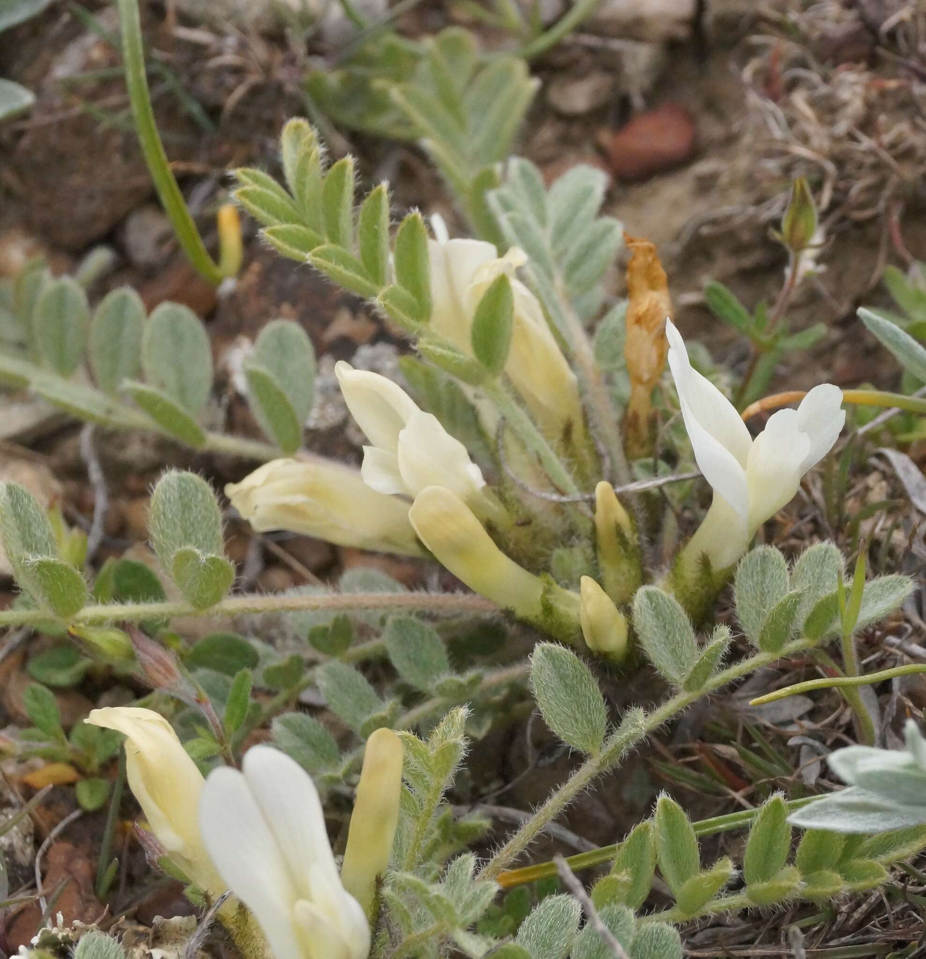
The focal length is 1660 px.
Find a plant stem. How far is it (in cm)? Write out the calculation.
Position in the image: (618, 754)
Edge pixels: (480, 874), (805, 638)
Apparent span = √((805 − 480)² + (874 − 638)²) = 402 px
Actual span ≈ 3.6 cm
Distance = focal length × actual span / apparent span = 1660 × 3.6 / 402 = 14.9 cm
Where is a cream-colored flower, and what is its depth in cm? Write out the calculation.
Position in the image: (746, 457)
Edge pixels: (672, 323), (735, 561)
Apparent span = √((735 − 672)² + (561 − 323)²) = 246 px
Actual span ≈ 2.3 cm
Distance = focal length × actual span / apparent span = 1660 × 2.3 / 246 = 15.5 cm
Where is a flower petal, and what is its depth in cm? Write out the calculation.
Position in the image: (712, 428)
Edge pixels: (668, 320), (746, 514)
Apparent span = √((746 − 668)² + (514 − 320)²) = 209 px
Actual span ≈ 1.9 cm
Distance = focal length × actual span / apparent span = 1660 × 1.9 / 209 = 15.1 cm
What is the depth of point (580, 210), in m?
0.200
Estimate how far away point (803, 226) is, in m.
0.180
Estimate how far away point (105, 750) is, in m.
0.175
